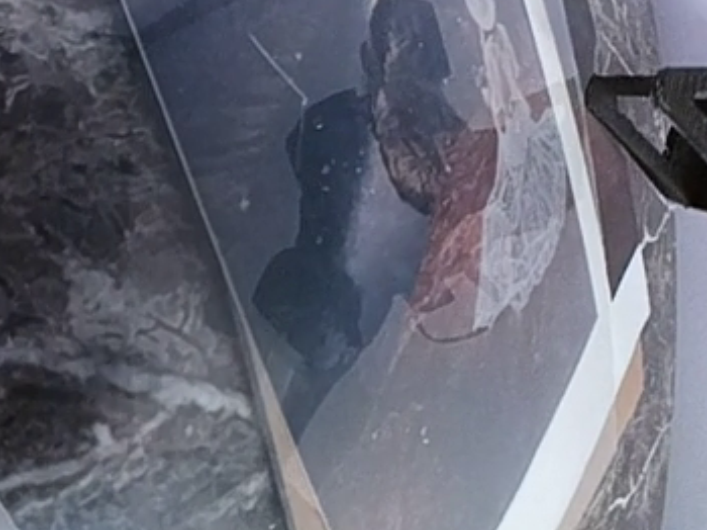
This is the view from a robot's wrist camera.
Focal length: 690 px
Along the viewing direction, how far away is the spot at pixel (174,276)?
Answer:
4.9 inches.
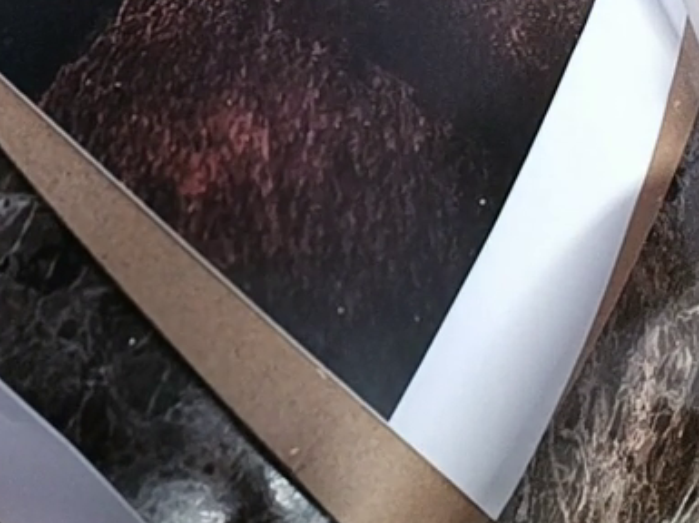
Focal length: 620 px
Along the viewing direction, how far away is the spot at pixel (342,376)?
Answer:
4.5 inches.
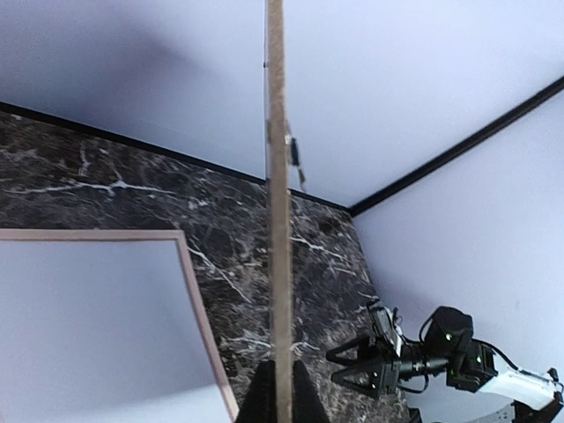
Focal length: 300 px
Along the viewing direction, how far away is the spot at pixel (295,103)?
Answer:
21.8 inches.
